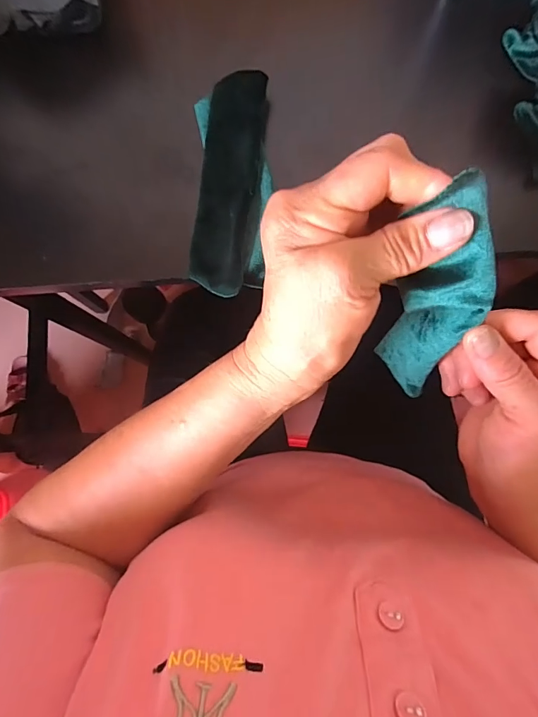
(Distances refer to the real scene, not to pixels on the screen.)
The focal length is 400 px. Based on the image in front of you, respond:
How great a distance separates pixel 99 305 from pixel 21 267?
45.2cm

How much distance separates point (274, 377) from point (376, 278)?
0.222 feet

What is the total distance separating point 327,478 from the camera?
12.42 inches

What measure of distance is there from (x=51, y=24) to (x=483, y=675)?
543 millimetres

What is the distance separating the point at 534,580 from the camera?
9.13 inches

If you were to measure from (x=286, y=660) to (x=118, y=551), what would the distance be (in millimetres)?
130

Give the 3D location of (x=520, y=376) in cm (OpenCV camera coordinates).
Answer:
(13.7, 1.0, 21.9)

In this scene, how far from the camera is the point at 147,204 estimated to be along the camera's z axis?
730 millimetres

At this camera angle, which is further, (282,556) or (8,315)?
(8,315)

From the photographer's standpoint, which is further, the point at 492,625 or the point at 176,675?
the point at 492,625

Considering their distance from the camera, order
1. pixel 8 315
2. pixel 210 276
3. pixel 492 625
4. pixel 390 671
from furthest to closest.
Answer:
pixel 8 315 → pixel 210 276 → pixel 492 625 → pixel 390 671

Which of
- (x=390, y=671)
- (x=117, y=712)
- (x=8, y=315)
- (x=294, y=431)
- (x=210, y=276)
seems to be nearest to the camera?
(x=117, y=712)

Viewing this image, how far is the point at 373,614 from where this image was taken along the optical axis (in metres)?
0.20

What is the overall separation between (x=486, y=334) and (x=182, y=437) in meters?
0.18

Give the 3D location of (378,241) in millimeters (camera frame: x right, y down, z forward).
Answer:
(47, -50, 174)

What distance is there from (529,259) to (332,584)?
0.91 metres

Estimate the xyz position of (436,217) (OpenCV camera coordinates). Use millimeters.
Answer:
(73, -61, 174)

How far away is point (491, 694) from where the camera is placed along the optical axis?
17.2 cm

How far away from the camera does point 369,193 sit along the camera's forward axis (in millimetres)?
169

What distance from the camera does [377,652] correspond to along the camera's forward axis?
18.2 centimetres

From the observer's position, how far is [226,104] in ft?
1.03

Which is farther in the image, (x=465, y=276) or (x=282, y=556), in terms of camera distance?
(x=282, y=556)

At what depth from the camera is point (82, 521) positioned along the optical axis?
24.4cm
